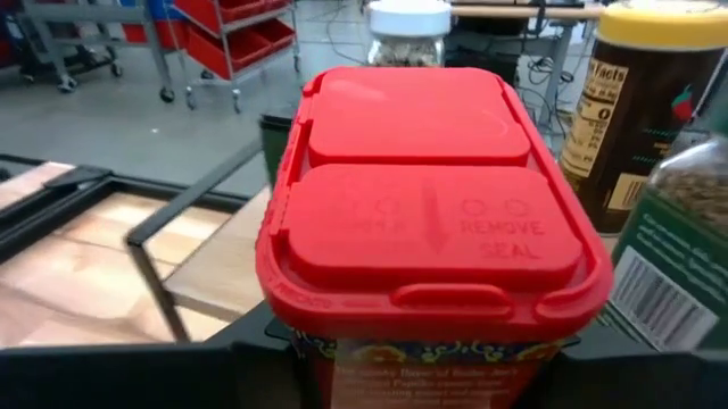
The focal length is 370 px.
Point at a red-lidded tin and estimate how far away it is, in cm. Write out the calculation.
Location: (427, 216)
Endpoints: (257, 238), (600, 238)
Apparent size = 600 - 257 = 343 px
Real size ~ 5.1 cm
Distance from the camera = focal length * real size / apparent size = 370 * 5.1 / 343 = 5.5 cm
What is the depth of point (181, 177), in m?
2.028
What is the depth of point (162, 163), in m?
2.161
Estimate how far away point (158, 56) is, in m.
2.882
